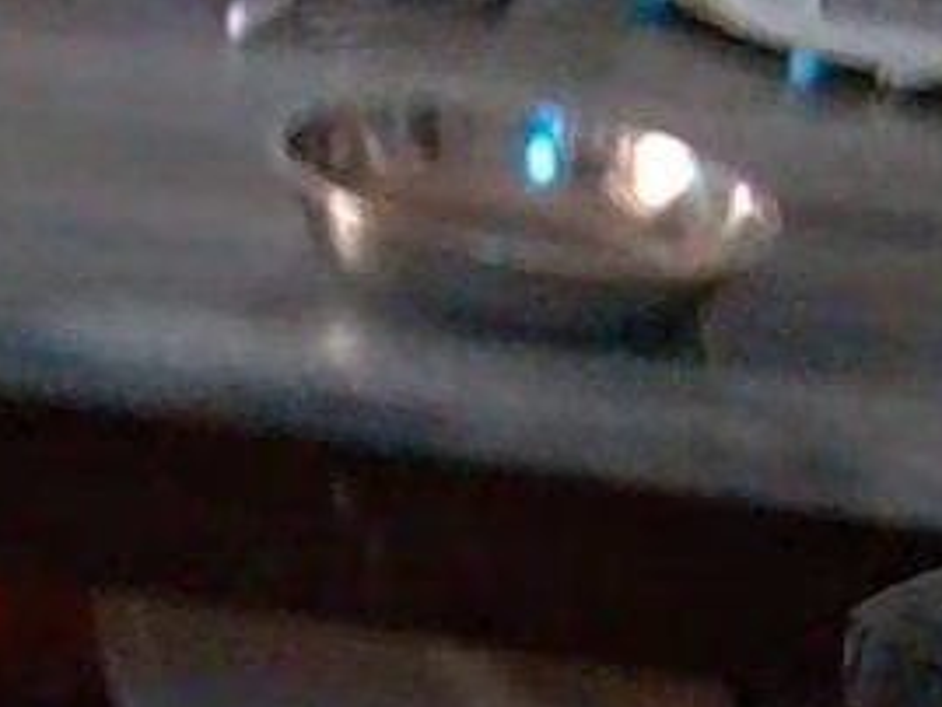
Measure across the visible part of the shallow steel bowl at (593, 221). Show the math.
Real span ≈ 12.3 cm
Edges: (298, 192), (775, 240)
Apparent span = √((775 − 298)² + (240 − 192)²) = 479 px
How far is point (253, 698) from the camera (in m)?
0.836
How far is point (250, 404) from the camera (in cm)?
33.6
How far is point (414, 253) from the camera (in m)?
0.345
